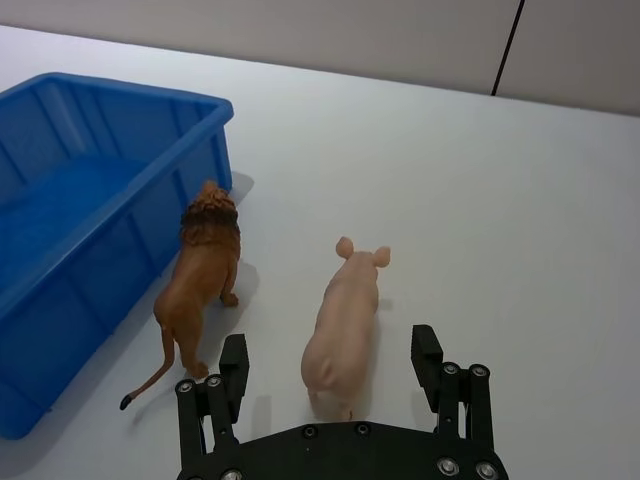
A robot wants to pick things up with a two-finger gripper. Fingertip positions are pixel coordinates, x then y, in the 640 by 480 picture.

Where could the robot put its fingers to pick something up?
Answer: [[165, 276], [251, 273]]

